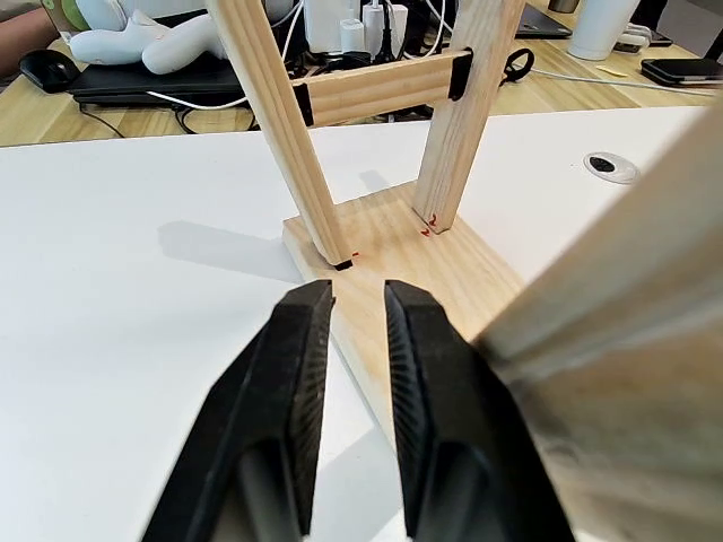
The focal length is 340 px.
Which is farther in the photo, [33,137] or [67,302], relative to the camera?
[33,137]

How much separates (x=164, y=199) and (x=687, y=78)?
77.7cm

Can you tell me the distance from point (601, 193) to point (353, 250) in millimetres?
277

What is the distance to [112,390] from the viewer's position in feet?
0.699

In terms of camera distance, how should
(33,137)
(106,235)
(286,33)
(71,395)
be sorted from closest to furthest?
1. (71,395)
2. (106,235)
3. (33,137)
4. (286,33)

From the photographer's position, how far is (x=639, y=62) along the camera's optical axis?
0.601 metres

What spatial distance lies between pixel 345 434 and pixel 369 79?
0.195 meters

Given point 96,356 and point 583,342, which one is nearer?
point 583,342

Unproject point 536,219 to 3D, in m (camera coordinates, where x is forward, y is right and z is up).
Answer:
(0.325, 0.168, 0.057)

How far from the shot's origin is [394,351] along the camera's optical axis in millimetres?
85

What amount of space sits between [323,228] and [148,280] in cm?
15.2

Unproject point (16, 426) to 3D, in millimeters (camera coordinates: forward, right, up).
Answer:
(197, -201, -86)

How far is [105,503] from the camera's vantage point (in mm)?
176

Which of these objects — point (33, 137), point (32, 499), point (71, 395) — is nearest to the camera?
point (32, 499)

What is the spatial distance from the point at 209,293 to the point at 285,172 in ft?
0.415

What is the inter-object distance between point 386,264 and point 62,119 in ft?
1.505

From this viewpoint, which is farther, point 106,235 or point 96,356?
point 106,235

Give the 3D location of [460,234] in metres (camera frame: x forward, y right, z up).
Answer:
(0.278, 0.082, 0.037)

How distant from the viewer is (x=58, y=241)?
11.28 inches

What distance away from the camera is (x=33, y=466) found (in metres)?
0.185

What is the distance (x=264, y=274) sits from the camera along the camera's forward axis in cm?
27.3

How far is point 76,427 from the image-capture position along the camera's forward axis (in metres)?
0.199

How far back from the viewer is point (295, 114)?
163 millimetres
